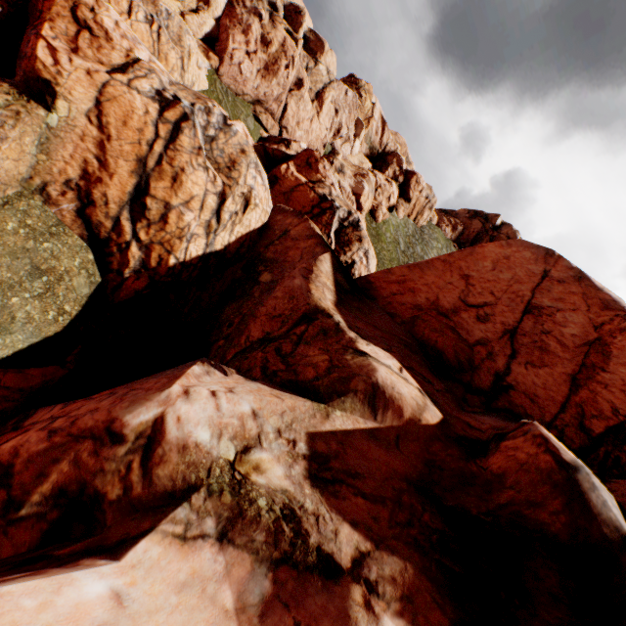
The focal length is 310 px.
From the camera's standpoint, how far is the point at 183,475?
602cm

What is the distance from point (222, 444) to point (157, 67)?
16272 millimetres

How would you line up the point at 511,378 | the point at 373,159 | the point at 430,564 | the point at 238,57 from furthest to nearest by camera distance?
1. the point at 373,159
2. the point at 238,57
3. the point at 511,378
4. the point at 430,564

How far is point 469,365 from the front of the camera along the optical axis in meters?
17.6

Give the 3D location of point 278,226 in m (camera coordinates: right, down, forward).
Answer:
(-2.18, -5.44, 19.67)

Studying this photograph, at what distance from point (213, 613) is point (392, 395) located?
22.2 ft

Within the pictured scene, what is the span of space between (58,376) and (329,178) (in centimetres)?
2108

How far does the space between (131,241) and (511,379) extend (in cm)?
1936

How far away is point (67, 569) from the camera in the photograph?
418 centimetres

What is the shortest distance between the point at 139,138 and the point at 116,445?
12.2 metres

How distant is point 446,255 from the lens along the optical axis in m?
21.5

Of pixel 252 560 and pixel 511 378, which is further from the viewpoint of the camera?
pixel 511 378

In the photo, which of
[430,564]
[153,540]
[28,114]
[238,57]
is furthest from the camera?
[238,57]

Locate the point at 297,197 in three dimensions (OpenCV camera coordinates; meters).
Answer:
(-1.09, -8.37, 22.59)

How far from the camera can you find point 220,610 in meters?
4.84

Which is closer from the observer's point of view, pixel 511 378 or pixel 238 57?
pixel 511 378

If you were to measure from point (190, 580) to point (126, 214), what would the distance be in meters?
12.9

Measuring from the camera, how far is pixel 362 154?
145 ft

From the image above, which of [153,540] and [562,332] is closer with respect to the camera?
[153,540]

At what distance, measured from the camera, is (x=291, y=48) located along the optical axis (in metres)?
25.3

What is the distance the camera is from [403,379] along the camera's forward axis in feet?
35.9

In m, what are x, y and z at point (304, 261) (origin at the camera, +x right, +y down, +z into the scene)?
(-0.45, -2.80, 17.09)

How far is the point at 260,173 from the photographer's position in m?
17.3
